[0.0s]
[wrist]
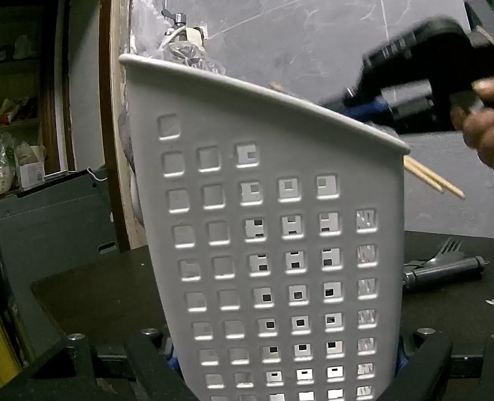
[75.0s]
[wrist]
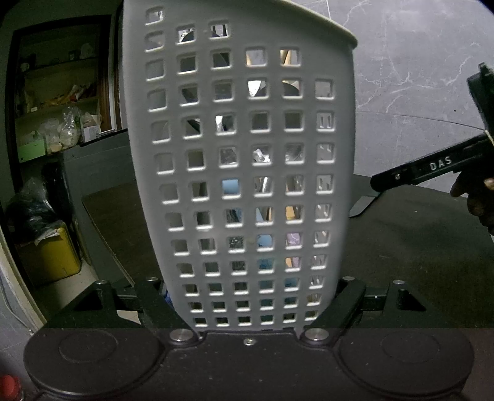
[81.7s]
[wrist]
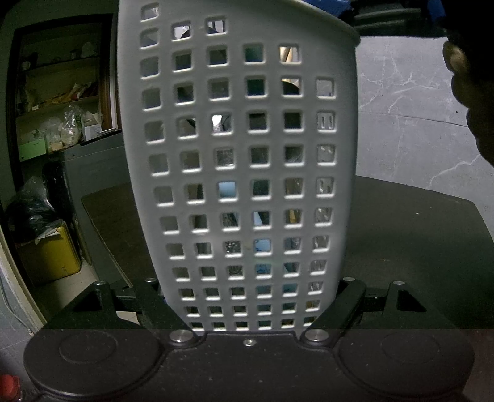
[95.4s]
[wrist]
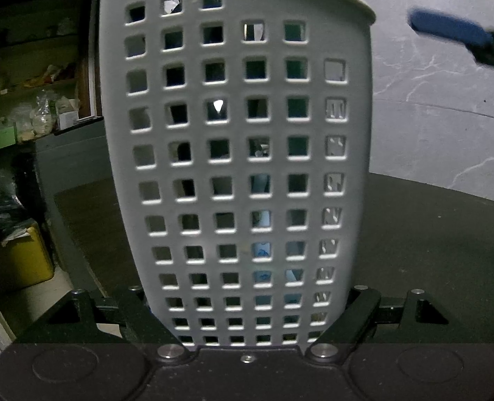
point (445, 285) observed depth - 14 centimetres
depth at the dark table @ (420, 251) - 19 centimetres
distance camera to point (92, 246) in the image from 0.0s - 111 centimetres
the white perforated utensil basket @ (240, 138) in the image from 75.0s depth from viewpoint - 6 centimetres
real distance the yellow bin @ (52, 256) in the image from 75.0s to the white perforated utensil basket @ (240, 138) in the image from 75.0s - 170 centimetres
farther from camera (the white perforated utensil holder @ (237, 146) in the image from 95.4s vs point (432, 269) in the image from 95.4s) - Point (432, 269) in the image from 95.4s
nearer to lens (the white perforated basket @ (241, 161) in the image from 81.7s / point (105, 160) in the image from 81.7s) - The white perforated basket @ (241, 161) in the image from 81.7s
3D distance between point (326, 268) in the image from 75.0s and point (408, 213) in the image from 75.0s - 25 centimetres
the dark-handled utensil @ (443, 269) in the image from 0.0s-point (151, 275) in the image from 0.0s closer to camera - The dark-handled utensil @ (443, 269) in the image from 0.0s
